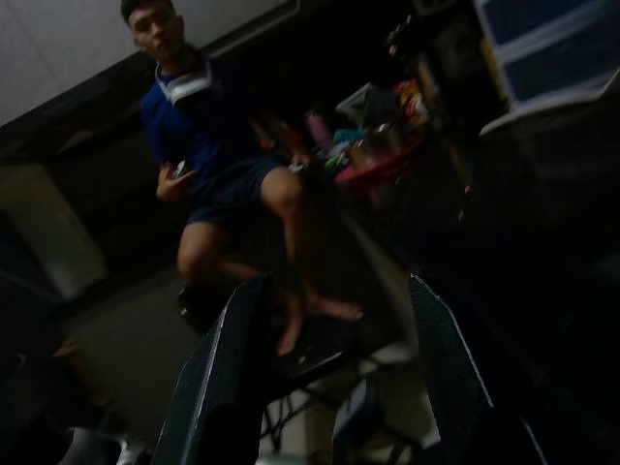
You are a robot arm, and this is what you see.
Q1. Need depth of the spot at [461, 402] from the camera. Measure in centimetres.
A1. 7.3 centimetres.

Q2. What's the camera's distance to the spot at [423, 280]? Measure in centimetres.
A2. 9.9 centimetres.

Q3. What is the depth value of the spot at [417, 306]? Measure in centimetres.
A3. 10.6 centimetres.

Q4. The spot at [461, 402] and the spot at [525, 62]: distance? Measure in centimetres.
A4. 69.8 centimetres.

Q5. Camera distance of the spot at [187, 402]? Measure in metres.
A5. 0.069 metres.

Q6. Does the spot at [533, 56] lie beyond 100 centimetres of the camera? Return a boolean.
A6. False

